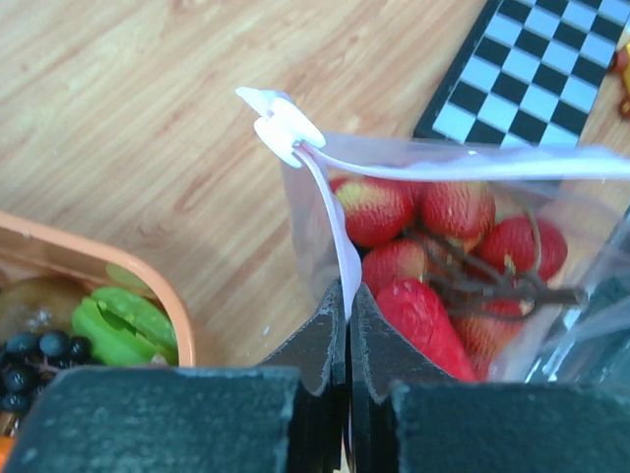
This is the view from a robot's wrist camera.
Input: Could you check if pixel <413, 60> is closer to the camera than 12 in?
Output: no
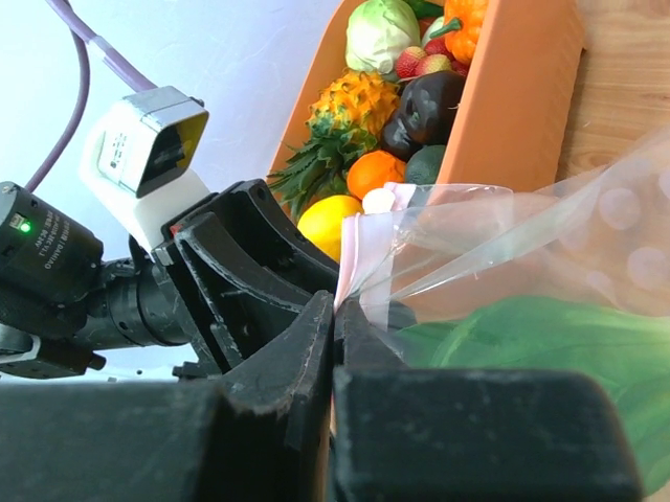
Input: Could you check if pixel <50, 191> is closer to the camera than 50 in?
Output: yes
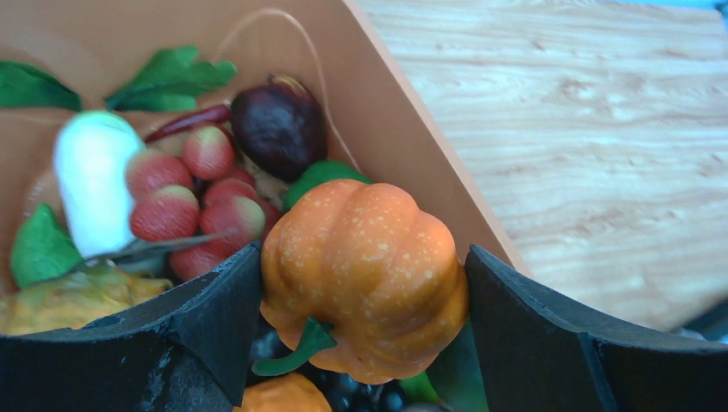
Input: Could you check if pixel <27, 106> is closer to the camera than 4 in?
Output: no
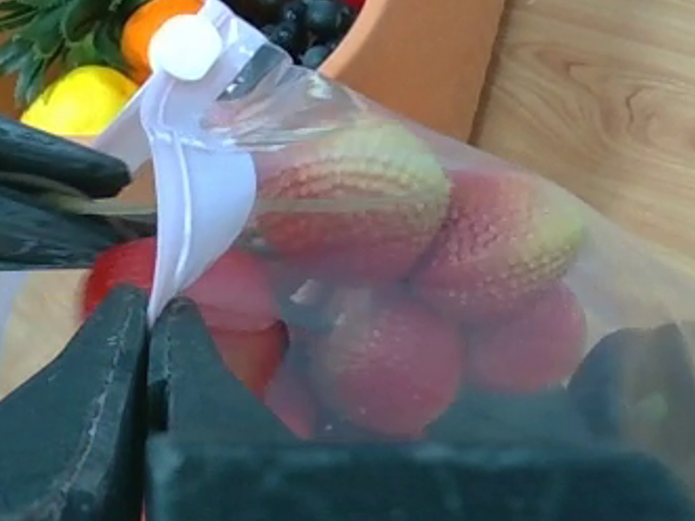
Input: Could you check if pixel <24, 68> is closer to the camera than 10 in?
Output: no
